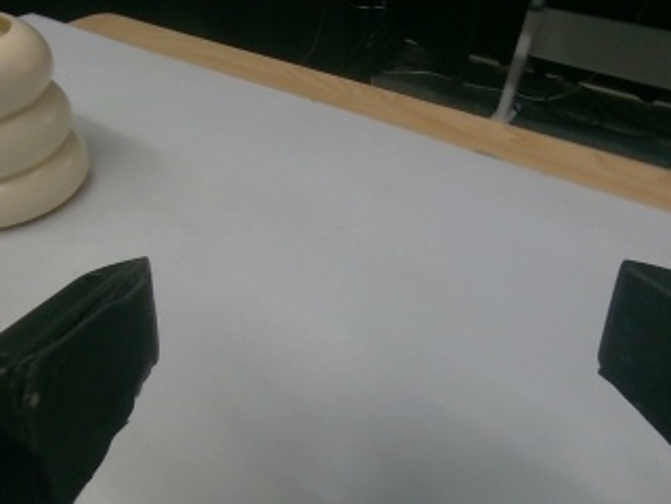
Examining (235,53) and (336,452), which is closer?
(336,452)

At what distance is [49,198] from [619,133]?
1835 millimetres

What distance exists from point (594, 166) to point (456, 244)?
188 mm

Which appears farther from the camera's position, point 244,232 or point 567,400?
point 244,232

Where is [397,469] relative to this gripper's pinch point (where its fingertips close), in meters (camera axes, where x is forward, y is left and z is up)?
(0.072, -0.017, -0.081)

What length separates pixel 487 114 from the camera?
169.3 cm

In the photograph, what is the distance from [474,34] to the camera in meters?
1.621

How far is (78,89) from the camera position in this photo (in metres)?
0.403

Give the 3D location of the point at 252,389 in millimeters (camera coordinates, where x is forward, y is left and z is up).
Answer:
(205, 37, -62)

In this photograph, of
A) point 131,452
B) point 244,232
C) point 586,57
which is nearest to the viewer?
point 131,452

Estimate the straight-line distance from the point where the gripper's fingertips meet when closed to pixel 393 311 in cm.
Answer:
13.2

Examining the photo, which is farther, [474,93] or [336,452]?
[474,93]

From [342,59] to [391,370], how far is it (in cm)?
160.2

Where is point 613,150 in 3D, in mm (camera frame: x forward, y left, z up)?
(1541, -938, 344)

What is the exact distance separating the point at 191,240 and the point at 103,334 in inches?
8.24

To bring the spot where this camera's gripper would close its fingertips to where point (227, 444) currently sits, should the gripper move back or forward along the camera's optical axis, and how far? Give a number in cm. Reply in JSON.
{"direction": "forward", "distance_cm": 7.5}

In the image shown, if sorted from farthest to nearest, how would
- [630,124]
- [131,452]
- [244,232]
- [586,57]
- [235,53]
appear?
1. [630,124]
2. [586,57]
3. [235,53]
4. [244,232]
5. [131,452]

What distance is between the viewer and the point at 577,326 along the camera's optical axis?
239mm

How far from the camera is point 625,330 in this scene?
0.268ft

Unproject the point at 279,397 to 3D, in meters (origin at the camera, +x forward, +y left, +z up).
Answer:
(0.203, 0.025, -0.065)

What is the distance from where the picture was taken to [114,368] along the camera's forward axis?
0.234ft

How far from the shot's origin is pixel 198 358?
0.707 feet

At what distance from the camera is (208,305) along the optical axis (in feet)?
0.780

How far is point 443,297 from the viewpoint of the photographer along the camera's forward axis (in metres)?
0.249

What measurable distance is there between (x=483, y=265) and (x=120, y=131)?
0.947ft

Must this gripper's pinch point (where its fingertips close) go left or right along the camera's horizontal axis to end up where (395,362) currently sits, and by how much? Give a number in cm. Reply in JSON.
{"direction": "right", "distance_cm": 2.1}

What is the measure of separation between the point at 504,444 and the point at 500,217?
0.502ft
